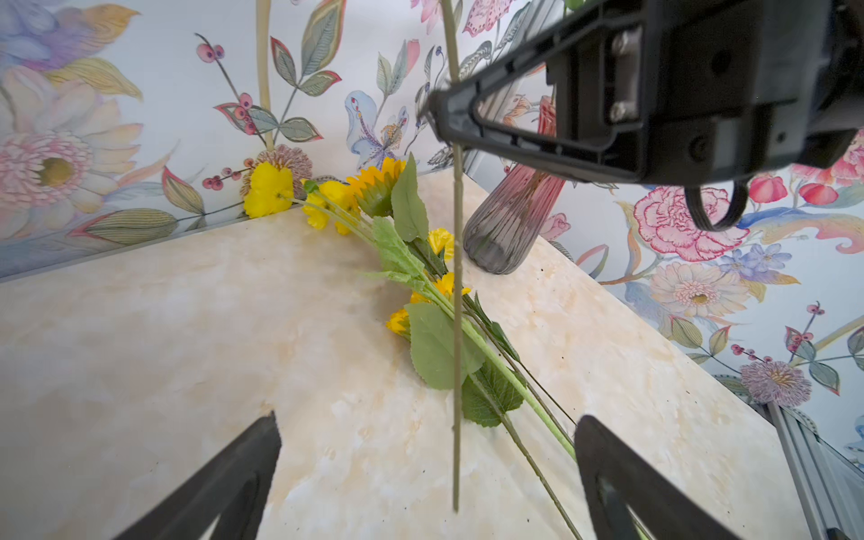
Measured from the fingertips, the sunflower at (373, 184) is 11.1 inches away.
